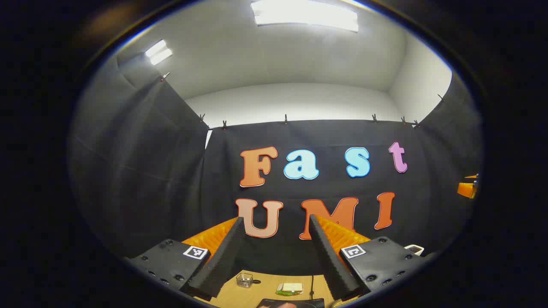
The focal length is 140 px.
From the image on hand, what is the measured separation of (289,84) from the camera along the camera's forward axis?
83.85 inches

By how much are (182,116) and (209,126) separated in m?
0.474

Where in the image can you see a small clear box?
(244, 279)

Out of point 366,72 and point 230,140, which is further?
point 366,72

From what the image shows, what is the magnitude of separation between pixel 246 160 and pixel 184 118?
1.752 ft

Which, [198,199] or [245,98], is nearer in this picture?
[198,199]

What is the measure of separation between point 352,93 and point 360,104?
323 mm

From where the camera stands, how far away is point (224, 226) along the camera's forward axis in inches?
4.42

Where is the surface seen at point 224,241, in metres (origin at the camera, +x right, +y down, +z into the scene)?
(-0.040, 0.079, 0.085)

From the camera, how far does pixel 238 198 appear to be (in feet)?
2.470

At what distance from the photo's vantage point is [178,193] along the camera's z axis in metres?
0.620

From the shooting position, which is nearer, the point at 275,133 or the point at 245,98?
the point at 275,133

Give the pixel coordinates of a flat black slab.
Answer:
(308,303)

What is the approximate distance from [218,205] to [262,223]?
11.78 inches

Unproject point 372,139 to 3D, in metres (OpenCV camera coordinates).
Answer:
(0.648, -0.122, 0.723)

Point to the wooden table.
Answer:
[265, 293]

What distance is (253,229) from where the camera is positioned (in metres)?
0.672

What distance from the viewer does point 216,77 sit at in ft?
6.495

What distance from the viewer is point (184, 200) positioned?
0.647 meters

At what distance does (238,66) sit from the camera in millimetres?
1792
